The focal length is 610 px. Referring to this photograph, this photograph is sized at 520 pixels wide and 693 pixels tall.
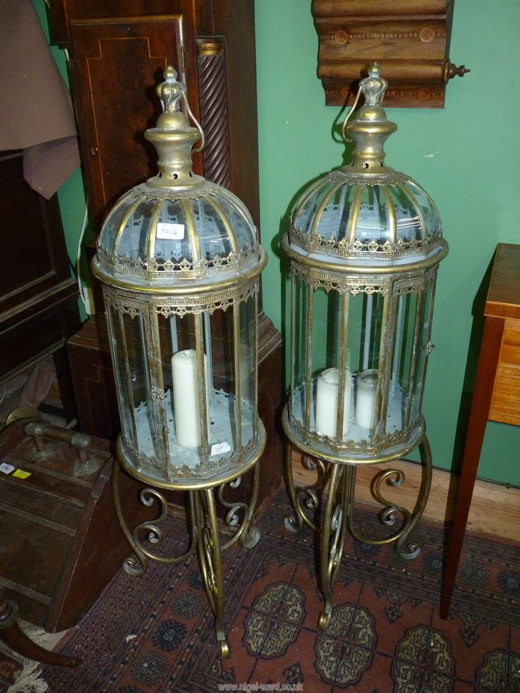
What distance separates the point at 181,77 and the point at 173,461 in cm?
83

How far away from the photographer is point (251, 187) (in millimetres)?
1581

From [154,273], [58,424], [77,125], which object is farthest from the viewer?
[58,424]

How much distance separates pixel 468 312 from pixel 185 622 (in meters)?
1.09

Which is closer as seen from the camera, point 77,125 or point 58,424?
point 77,125

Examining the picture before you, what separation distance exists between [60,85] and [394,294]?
1.09 meters

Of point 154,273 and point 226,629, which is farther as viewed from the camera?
point 226,629

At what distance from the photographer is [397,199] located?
1.22 metres

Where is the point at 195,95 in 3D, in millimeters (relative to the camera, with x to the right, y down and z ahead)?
(-142, -551, 1334)

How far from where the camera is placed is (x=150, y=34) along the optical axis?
130 centimetres

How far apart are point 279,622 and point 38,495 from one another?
0.70 meters

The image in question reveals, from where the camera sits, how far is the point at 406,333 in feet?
4.59

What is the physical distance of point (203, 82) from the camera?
1327 millimetres

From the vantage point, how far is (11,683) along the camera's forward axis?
143 centimetres

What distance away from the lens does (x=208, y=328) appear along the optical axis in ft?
4.50

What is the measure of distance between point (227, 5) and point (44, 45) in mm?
542

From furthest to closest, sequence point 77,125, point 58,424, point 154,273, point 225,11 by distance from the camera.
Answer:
1. point 58,424
2. point 77,125
3. point 225,11
4. point 154,273

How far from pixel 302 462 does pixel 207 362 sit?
0.72 m

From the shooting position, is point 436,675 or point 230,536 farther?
point 230,536

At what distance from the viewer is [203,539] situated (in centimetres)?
155

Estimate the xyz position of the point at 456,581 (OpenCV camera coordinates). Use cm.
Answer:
(54, 65, 168)

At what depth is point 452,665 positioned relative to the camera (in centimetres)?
145

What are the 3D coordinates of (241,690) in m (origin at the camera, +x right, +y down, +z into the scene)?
(-0.04, 0.80, 1.41)
